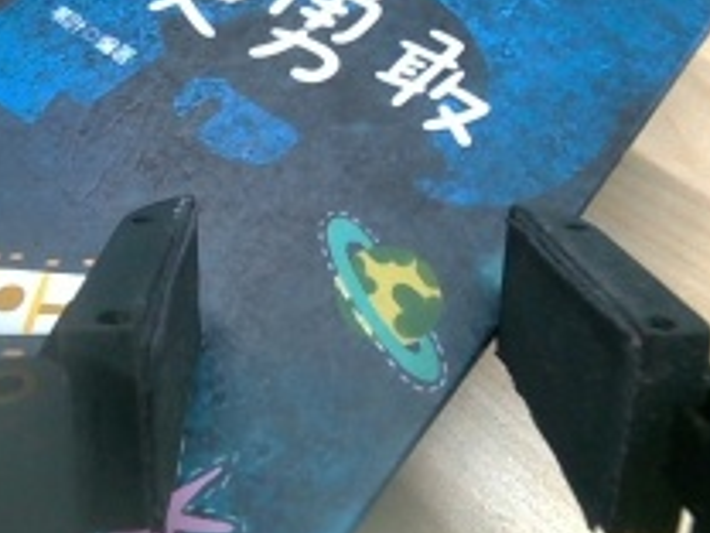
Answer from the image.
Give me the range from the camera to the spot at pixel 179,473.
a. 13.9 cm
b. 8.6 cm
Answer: b
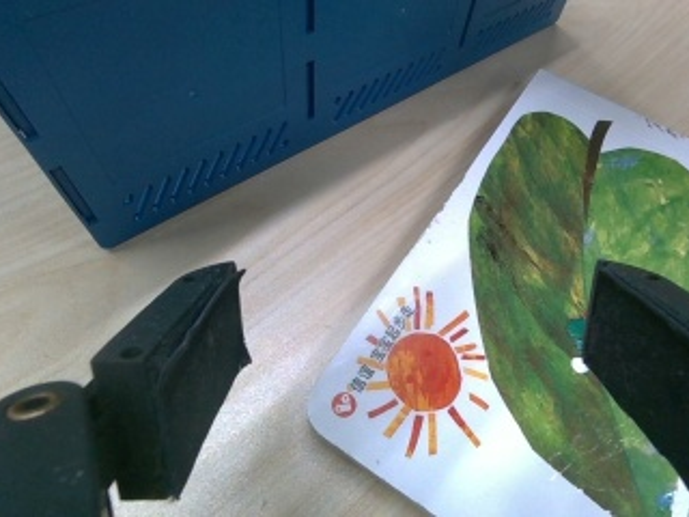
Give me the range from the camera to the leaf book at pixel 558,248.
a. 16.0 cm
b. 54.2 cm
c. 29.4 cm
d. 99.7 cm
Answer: a
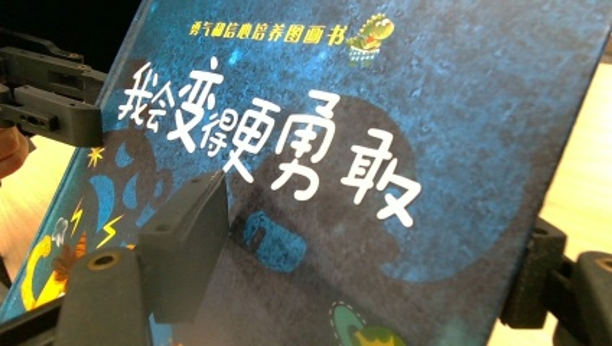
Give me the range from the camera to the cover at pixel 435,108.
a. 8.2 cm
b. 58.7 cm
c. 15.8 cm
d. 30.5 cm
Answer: a
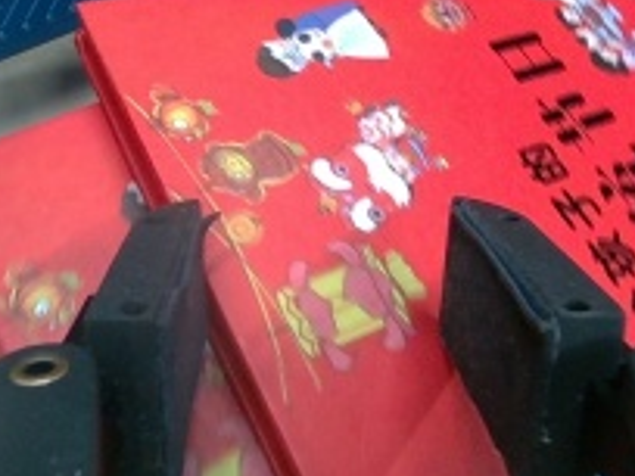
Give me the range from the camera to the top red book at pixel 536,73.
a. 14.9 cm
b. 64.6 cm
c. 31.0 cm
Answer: a
